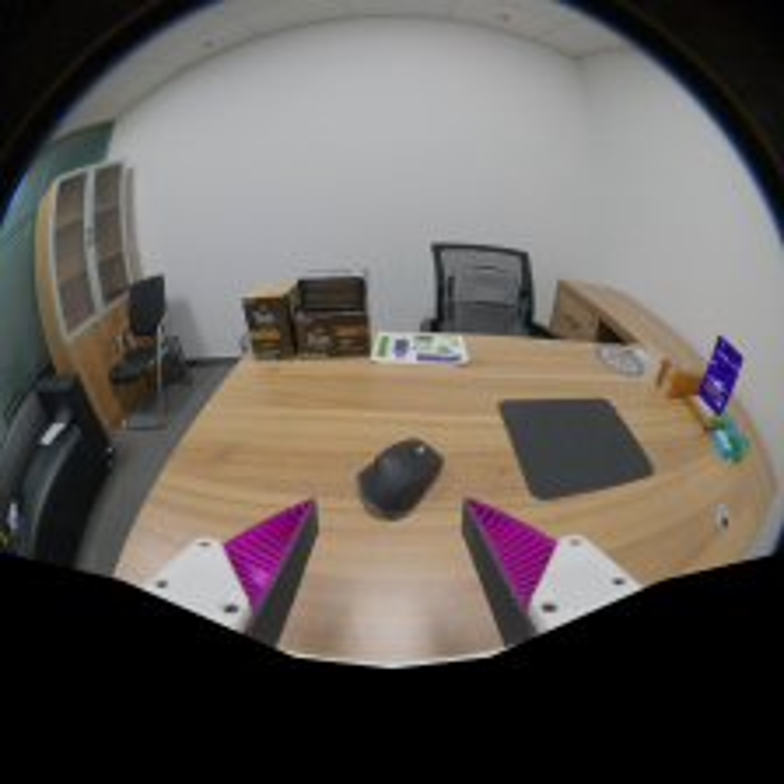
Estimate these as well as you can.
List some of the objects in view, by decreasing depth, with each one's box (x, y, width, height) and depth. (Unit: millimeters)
black chair: [108, 276, 81, 154]; 1417 mm
wooden cabinet: [550, 280, 87, 63]; 1171 mm
black chair: [420, 245, 140, 95]; 1027 mm
white printed booklet: [371, 332, 98, 32]; 663 mm
brown cardboard box: [294, 312, 77, 48]; 592 mm
brown cardboard box: [298, 270, 70, 42]; 555 mm
brown cardboard box: [242, 284, 56, 76]; 546 mm
black mouse pad: [500, 399, 154, 101]; 410 mm
black computer mouse: [357, 438, 87, 80]; 325 mm

